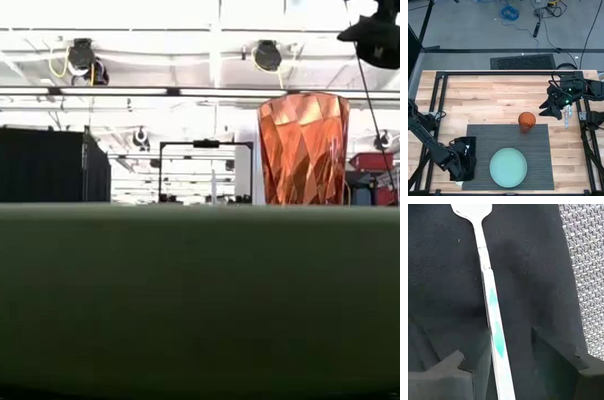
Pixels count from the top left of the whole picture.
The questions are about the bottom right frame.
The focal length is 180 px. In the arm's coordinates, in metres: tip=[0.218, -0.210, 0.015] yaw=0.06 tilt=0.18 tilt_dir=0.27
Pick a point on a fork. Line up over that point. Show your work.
Fork: pixel (490, 297)
Going straight down, the gripper lands at: (505, 322)
Offset right in the image: about -0.012 m
Offset up in the image: about 0.021 m
Image right, in the arm's axes = (cos(yaw), sin(yaw)) = (cos(0.06), sin(0.06)) = (0.998, 0.060)
Image up, in the arm's axes = (-sin(yaw), cos(yaw)) = (-0.060, 0.998)
Move = offset right * image right + offset up * image up = -0.012 * (0.998, 0.060) + 0.021 * (-0.060, 0.998) = (-0.013, 0.020) m
Target = tip + move = (0.218, -0.210) + (-0.013, 0.020) = (0.205, -0.190) m
Distance to move = sqrt((-0.013)^2 + 0.020^2) = 0.024 m
Lined up before moving (within 0.02 m)? 0.024 >= 0.02, so no
